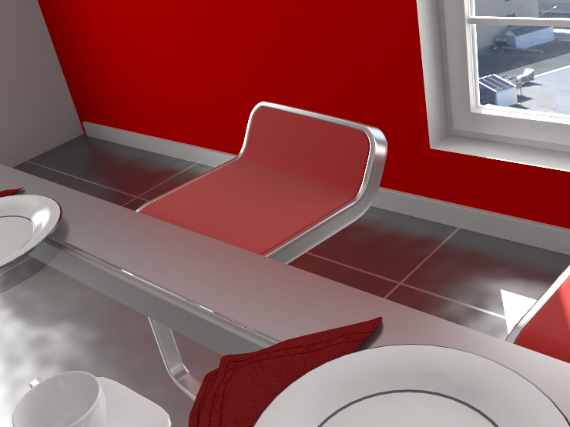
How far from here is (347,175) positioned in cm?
135

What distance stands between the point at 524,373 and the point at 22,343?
44cm

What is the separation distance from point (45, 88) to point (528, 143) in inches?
111

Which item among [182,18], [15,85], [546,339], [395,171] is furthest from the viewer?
[15,85]

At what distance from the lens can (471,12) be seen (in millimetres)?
2230

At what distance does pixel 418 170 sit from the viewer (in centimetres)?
254

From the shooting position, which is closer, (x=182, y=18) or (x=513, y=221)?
(x=513, y=221)

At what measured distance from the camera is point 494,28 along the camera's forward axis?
2204mm

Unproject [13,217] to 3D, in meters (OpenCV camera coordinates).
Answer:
(-0.35, 0.00, 0.89)

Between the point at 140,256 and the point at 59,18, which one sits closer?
the point at 140,256

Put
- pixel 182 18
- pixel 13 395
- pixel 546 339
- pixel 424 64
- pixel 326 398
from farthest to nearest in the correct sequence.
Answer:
pixel 182 18, pixel 424 64, pixel 546 339, pixel 13 395, pixel 326 398

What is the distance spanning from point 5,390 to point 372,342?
1.04 ft

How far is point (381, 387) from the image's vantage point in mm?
502

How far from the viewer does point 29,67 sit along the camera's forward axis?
389 centimetres

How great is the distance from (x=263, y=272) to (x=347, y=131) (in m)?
0.73

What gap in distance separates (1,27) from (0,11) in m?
0.08

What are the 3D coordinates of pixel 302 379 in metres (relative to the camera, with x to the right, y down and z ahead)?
(0.01, 0.12, 0.51)

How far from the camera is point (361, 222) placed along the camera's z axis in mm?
2680

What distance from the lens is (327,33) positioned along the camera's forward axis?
2.52 m

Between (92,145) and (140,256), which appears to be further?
(92,145)

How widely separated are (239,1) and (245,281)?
229cm

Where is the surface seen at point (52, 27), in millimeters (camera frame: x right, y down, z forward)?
(-1320, -1059, 3865)

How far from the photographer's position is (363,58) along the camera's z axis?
8.08 feet
